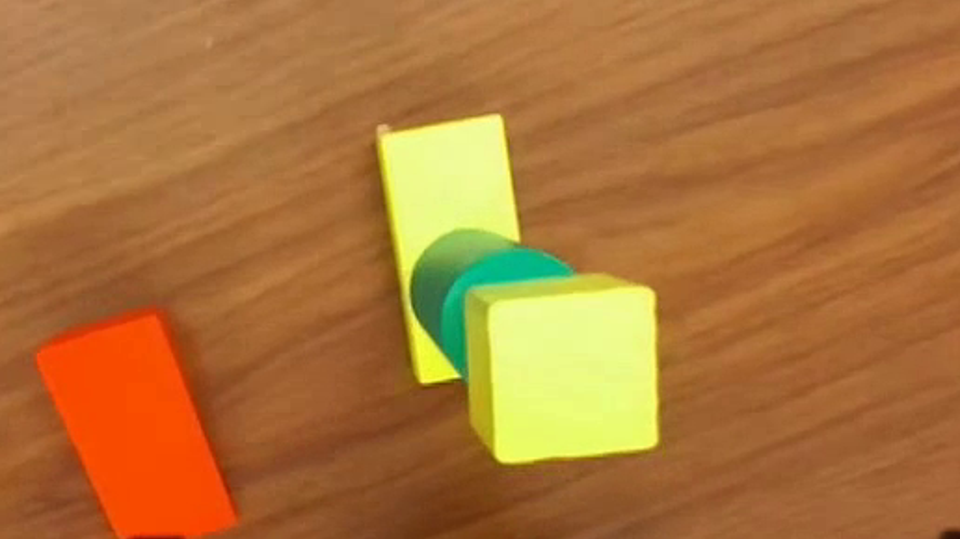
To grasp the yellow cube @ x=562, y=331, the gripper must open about 3.6 centimeters.
